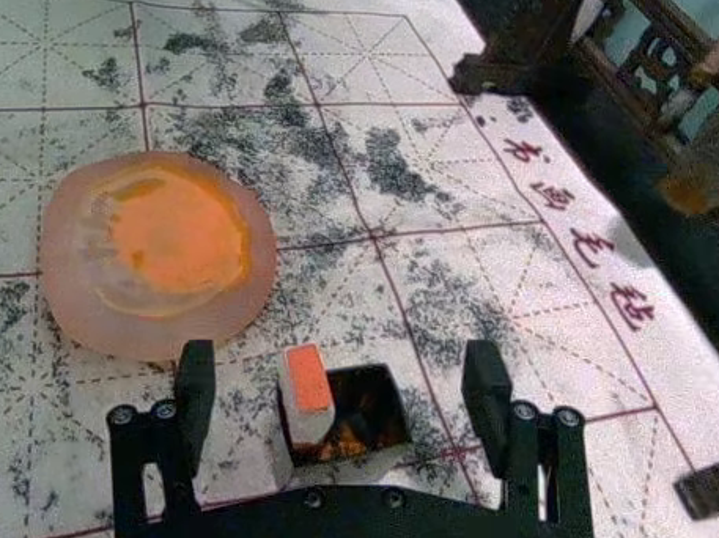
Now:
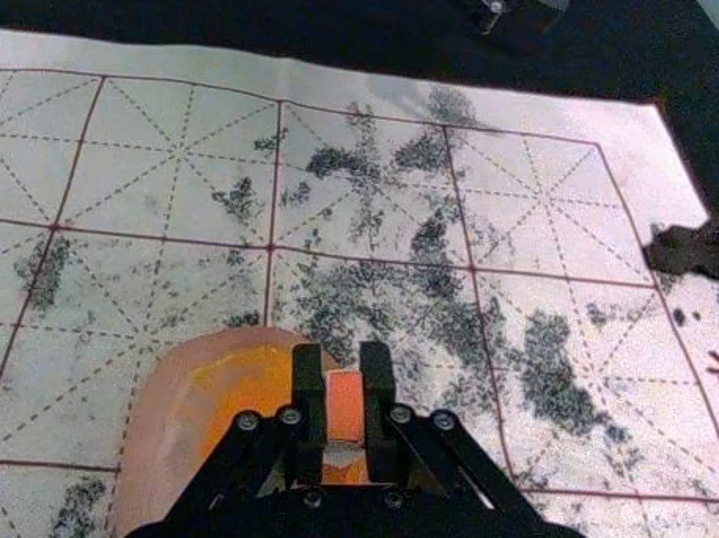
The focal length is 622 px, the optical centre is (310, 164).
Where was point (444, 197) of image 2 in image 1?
[286, 59]
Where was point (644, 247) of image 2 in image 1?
[449, 79]
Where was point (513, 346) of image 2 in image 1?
[358, 151]
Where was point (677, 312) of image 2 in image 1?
[479, 118]
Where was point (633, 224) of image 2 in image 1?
[439, 65]
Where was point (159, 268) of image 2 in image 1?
[44, 129]
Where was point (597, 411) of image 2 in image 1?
[427, 185]
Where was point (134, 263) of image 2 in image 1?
[19, 128]
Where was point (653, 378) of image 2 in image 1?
[466, 159]
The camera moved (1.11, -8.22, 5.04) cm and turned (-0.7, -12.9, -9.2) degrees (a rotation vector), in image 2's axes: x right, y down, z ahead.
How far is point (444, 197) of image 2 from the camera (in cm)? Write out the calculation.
In image 1: (286, 59)
Lens distortion: small
Without the rotation = (286, 59) rotated by (0.7, 12.9, 9.2) degrees = (445, 58)
Shift in y = 58 - 197 = -139 px
Pixels from centre = 58 - 164 = -106 px
Depth = (focal length × move down - pixels from centre × move ahead) / shift = (622 × (-8.22) - (-106) × 5.04) / (-139) = (-5112.84 - (-534.24)) / (-139) = -4578.6 / (-139) = 32.9 cm
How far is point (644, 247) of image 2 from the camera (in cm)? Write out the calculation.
In image 1: (449, 79)
Lens distortion: small
Without the rotation = (449, 79) rotated by (0.7, 12.9, 9.2) degrees = (620, 101)
Shift in y = 101 - 247 = -146 px
Pixels from centre = 101 - 164 = -63 px
Depth = (focal length × move down - pixels from centre × move ahead) / shift = (622 × (-8.22) - (-63) × 5.04) / (-146) = (-5112.84 - (-317.52)) / (-146) = -4795.32 / (-146) = 32.8 cm
